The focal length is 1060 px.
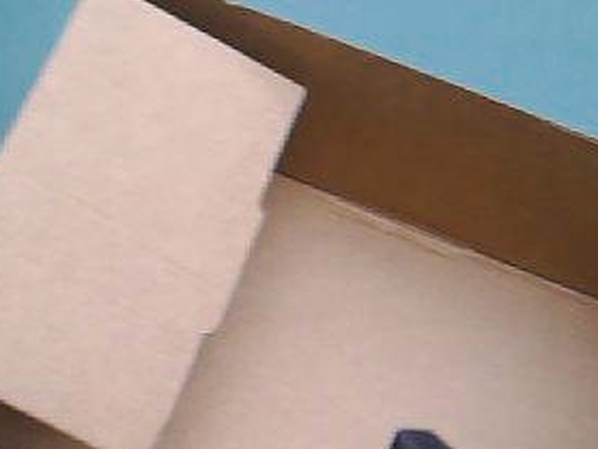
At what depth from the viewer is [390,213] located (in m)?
0.522

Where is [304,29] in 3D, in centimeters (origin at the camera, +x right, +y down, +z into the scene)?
(0.2, -7.7, 42.4)

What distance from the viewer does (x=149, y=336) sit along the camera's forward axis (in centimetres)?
35.6

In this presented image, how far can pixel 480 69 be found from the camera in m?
0.565

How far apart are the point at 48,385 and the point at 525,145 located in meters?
0.220

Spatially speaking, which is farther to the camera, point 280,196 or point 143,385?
point 280,196

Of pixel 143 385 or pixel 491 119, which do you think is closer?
pixel 143 385

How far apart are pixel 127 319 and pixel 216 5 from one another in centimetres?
14.3

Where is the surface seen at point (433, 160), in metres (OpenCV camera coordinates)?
(0.058, -0.028, 0.475)

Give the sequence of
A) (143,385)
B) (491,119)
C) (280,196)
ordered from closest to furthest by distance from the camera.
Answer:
(143,385) → (491,119) → (280,196)

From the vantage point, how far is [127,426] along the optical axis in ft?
1.118

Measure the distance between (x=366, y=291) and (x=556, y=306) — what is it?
0.087 meters

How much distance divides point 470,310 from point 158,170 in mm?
188

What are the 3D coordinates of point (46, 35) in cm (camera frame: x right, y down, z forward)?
(-13.1, -9.9, 54.0)

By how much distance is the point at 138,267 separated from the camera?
1.201ft

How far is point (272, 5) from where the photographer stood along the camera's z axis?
22.27 inches

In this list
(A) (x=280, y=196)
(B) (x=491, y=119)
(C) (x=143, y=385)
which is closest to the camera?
(C) (x=143, y=385)

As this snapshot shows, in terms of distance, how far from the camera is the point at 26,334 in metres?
0.343

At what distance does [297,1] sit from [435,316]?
0.606 ft

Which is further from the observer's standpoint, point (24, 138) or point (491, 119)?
point (491, 119)

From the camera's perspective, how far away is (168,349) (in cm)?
35.7

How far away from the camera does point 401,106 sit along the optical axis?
450 mm

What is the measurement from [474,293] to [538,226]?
0.148ft
